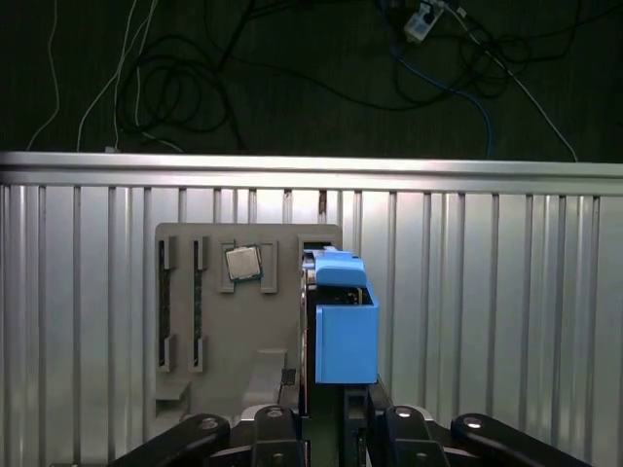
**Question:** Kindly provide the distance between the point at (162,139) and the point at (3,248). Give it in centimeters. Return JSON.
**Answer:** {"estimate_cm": 92.3}

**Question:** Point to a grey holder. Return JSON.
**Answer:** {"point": [248, 332]}

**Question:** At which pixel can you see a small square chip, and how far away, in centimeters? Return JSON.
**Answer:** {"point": [241, 264], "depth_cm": 42.0}

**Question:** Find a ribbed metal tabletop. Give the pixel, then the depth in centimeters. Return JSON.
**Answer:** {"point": [487, 322], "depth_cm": 44.7}

